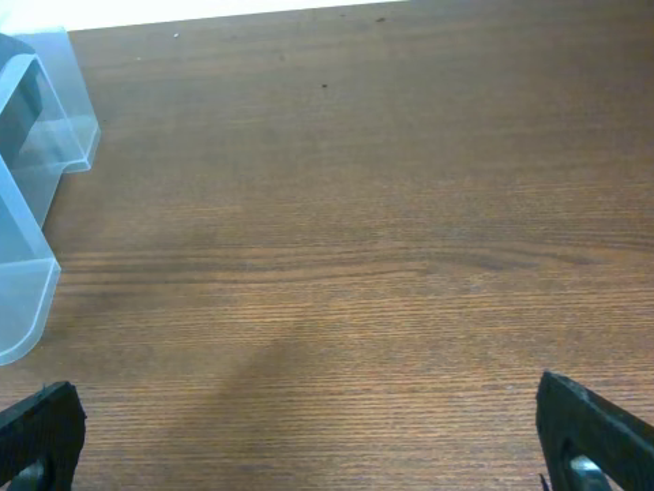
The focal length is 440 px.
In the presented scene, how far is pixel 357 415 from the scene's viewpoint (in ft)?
0.731

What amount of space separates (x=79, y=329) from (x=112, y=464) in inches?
3.42

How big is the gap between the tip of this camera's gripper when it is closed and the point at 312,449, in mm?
133

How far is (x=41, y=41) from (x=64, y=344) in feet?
0.689

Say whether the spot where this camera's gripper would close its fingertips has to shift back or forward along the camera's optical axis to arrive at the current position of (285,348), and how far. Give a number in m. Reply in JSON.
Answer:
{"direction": "forward", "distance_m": 0.152}

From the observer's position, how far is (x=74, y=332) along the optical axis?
0.832 feet

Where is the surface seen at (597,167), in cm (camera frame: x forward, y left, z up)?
(34.4, -20.1, 5.8)

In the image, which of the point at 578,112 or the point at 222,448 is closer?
the point at 222,448

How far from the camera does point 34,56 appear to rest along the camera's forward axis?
0.898 feet

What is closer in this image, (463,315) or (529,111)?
(463,315)

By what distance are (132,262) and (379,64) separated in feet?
1.039

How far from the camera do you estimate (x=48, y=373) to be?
23.7 cm

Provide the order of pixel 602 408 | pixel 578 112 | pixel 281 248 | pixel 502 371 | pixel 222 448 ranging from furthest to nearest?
pixel 578 112 → pixel 281 248 → pixel 502 371 → pixel 222 448 → pixel 602 408

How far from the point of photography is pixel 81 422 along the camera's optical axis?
93 mm

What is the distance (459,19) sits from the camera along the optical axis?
0.520 m

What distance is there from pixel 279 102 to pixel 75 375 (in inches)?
11.33

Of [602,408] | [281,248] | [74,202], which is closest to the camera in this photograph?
[602,408]

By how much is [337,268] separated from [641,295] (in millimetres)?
176

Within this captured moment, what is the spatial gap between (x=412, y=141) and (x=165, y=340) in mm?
246

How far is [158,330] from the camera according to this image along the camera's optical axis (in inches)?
10.00

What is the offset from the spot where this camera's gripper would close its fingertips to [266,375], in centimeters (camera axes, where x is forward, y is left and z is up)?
(14.2, 2.5, -3.6)

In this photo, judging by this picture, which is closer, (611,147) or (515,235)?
(515,235)

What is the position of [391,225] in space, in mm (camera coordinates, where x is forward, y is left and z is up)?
(308, -44, 14)

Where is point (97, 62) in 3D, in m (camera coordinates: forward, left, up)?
(0.480, 0.262, 0.209)

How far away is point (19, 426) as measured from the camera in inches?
2.86

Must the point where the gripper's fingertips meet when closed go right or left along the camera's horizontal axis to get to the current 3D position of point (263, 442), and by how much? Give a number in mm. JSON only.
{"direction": "left", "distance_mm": 23}

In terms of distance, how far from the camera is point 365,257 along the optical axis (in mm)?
290
